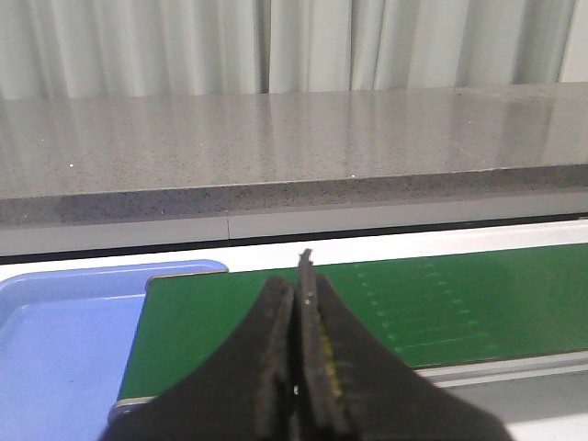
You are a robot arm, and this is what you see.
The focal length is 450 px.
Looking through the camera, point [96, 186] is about 57 cm away.
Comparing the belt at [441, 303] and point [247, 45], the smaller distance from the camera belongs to the belt at [441, 303].
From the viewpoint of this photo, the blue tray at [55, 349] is 44 cm away.
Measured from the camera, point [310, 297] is 10 cm away.
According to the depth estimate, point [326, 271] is 45 cm from the camera.
